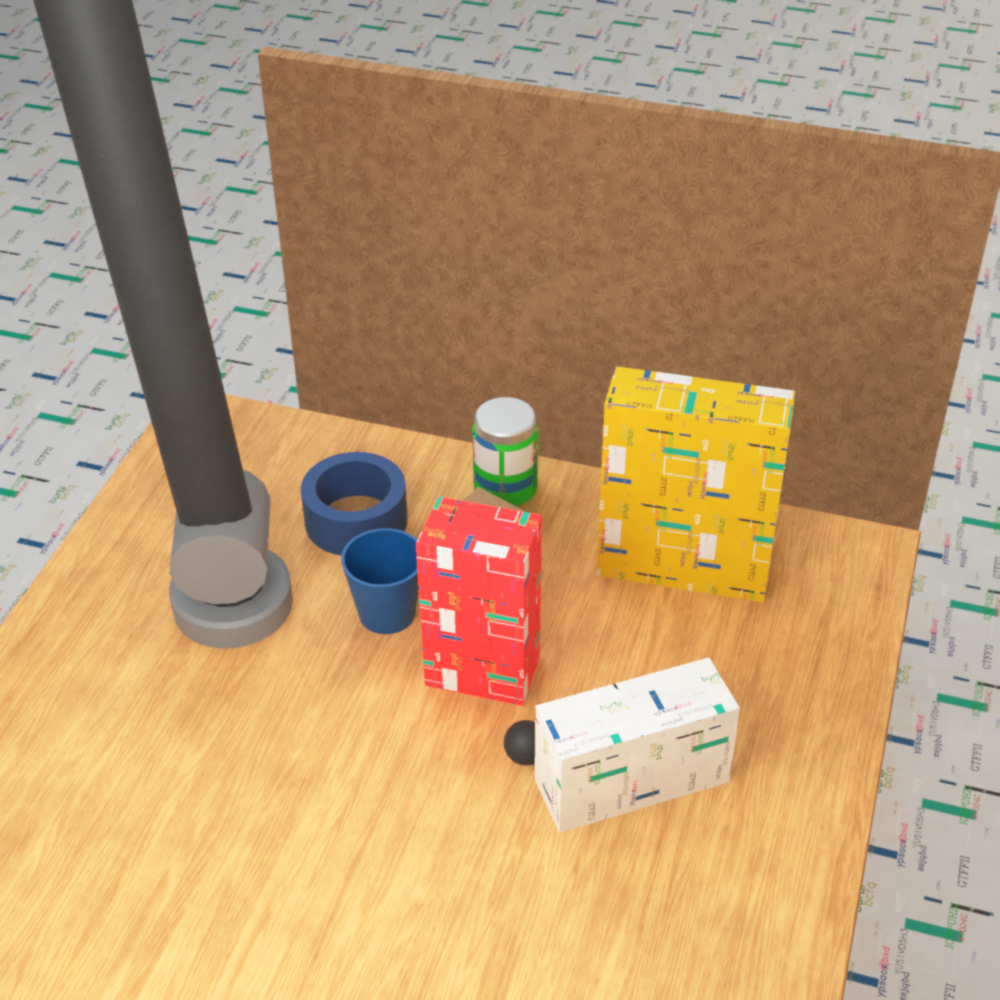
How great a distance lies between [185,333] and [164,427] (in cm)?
10.2

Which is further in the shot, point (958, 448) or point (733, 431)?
point (958, 448)

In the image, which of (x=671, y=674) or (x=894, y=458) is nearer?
(x=671, y=674)

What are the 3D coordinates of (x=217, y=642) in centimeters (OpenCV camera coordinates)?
(-26.5, 13.4, 149.1)

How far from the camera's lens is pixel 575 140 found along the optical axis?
1.803 meters

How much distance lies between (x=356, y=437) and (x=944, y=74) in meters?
2.507

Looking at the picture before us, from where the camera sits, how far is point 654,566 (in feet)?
5.060

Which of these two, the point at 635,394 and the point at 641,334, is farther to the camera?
the point at 641,334

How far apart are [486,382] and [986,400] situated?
1158 mm

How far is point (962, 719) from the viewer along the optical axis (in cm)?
229.0

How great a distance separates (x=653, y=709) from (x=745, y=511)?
9.68 inches

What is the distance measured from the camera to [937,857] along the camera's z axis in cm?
211.5

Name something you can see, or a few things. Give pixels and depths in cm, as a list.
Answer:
- box (480, 599): 136.7 cm

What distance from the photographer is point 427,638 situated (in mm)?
1420

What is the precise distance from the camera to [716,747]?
134.0 cm

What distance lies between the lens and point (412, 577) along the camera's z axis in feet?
4.801

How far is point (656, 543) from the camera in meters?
1.522

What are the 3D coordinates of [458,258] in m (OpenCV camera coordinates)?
(-0.051, -0.298, 1.962)
